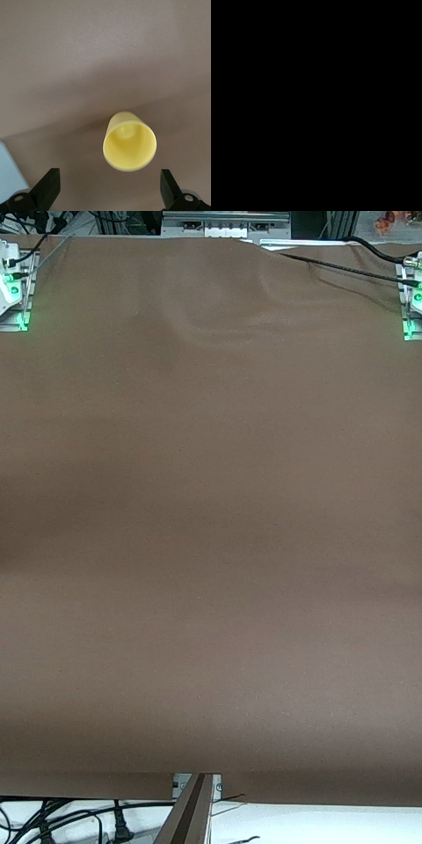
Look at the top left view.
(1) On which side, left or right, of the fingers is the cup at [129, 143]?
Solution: Easy: right.
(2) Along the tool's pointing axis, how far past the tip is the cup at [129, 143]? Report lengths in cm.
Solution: About 15.6 cm, forward only.
